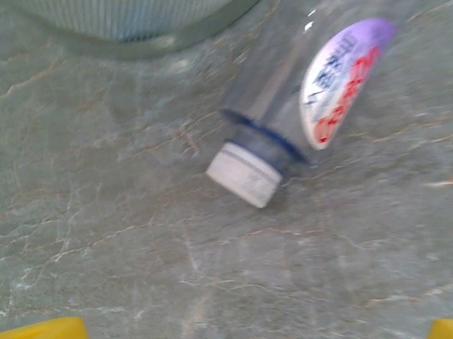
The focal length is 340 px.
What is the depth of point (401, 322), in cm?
16.9
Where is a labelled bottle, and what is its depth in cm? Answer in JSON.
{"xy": [309, 64], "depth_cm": 13.6}
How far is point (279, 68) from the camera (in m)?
0.14
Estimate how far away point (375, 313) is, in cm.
17.1
